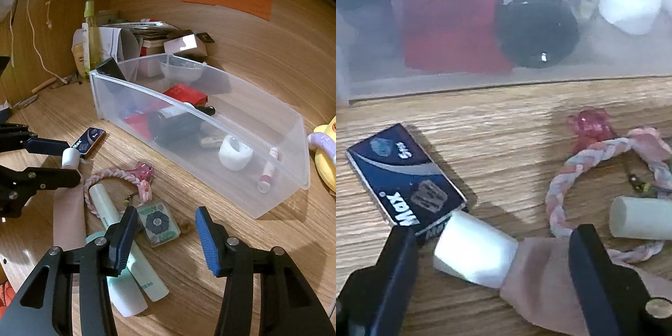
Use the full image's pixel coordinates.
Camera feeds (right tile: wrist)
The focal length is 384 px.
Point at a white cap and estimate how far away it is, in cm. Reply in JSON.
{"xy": [495, 263], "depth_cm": 11.3}
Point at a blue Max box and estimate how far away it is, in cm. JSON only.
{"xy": [408, 188], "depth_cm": 13.8}
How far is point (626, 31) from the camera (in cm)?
17.3
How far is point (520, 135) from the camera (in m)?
0.170
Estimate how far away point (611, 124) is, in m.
0.182
